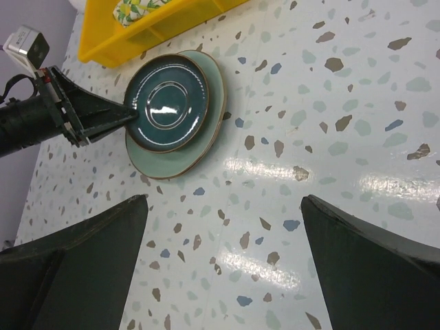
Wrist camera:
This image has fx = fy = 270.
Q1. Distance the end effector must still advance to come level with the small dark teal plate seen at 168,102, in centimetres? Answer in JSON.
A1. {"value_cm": 23.6}

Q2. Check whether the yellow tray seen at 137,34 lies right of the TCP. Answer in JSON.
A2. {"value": false}

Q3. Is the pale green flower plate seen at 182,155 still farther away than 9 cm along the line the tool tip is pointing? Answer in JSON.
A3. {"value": true}

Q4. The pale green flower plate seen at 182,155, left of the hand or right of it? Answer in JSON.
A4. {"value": "left"}

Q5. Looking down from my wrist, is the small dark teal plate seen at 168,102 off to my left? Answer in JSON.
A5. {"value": true}

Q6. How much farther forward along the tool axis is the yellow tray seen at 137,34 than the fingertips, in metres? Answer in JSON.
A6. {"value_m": 0.378}

